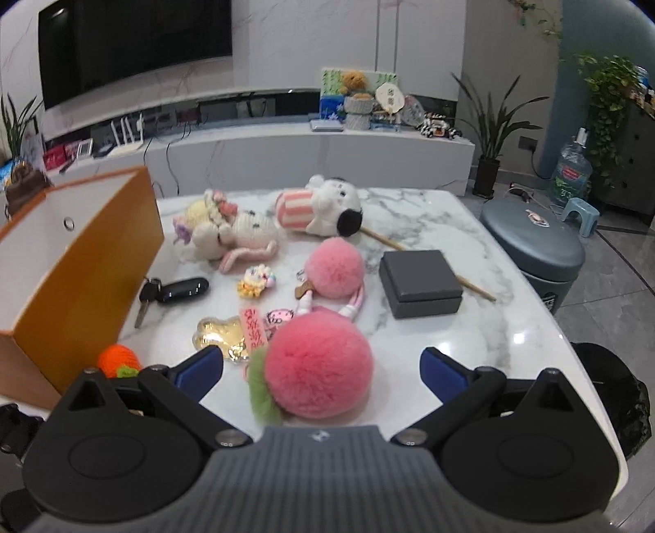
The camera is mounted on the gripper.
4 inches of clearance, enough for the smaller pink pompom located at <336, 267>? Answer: Yep
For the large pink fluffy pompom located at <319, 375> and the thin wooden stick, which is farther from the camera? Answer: The thin wooden stick
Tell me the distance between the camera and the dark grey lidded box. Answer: 11.7 inches
